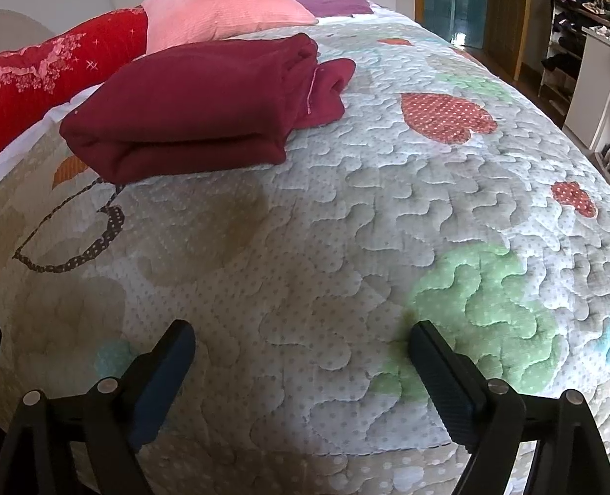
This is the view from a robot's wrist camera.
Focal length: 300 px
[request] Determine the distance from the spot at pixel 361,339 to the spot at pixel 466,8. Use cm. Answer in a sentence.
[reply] A string stretched from the spot at pixel 361,339 to the spot at pixel 466,8 would measure 359.0 cm.
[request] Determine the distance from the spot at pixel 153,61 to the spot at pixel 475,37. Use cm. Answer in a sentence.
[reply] A string stretched from the spot at pixel 153,61 to the spot at pixel 475,37 would measure 360.6 cm.
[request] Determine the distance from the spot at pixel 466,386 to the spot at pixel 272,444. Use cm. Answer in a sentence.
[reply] A string stretched from the spot at pixel 466,386 to the spot at pixel 272,444 would measure 7.3 cm.
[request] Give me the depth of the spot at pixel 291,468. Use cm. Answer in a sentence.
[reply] The spot at pixel 291,468 sits 9.2 cm from the camera.
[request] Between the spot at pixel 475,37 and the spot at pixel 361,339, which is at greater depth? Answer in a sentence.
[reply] Comparing how far the spot at pixel 475,37 and the spot at pixel 361,339 are from the camera, the farther is the spot at pixel 475,37.
